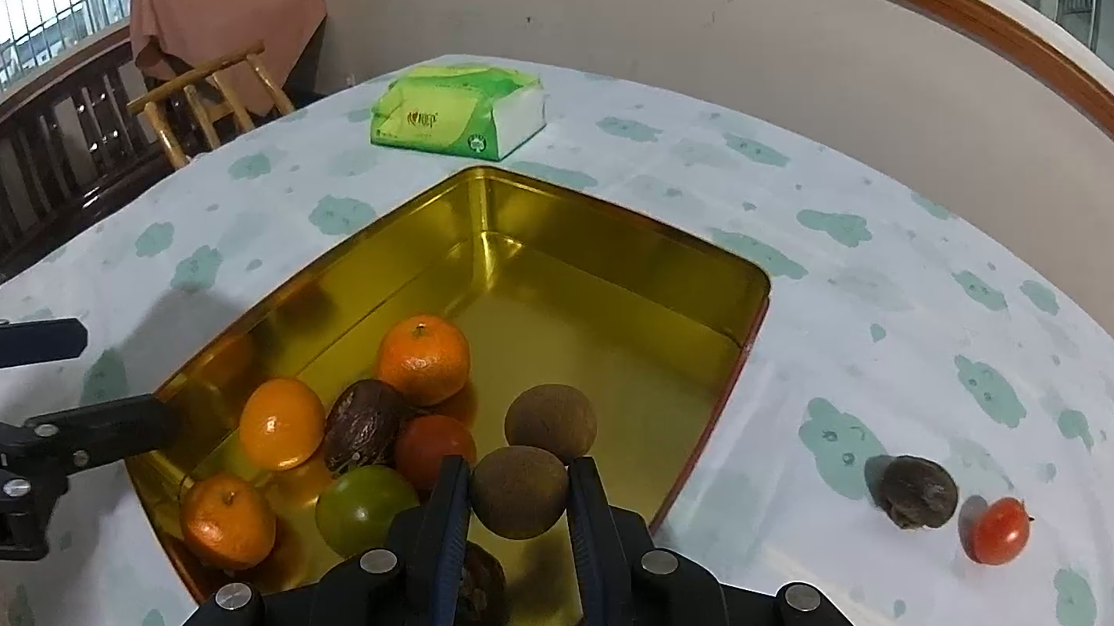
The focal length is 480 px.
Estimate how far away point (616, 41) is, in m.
0.94
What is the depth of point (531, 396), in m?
0.13
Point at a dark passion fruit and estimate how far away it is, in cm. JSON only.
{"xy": [915, 492], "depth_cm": 13.6}
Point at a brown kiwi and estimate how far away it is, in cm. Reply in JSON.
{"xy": [550, 424], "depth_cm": 12.4}
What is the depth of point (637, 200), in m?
0.32
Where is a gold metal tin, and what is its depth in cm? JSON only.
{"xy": [591, 254], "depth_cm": 25.3}
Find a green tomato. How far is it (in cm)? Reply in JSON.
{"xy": [363, 509], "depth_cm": 14.4}
